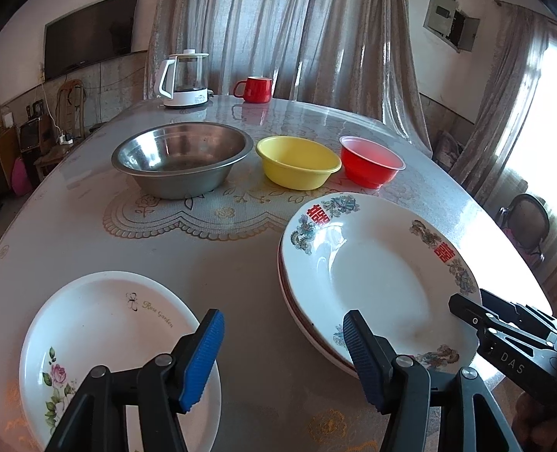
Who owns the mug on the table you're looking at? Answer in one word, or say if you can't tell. Unknown
Is the spot at (306, 198) further away from the camera than the spot at (168, 81)? no
Does the steel bowl at (184, 163) or the white rose plate at (103, 341) sit farther from the camera? The steel bowl is the more distant one.
camera to the red mug at (253, 89) distance pls
No need to be exact. Close to 66 centimeters.
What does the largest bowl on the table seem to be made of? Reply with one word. Metal
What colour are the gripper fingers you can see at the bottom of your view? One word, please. Black
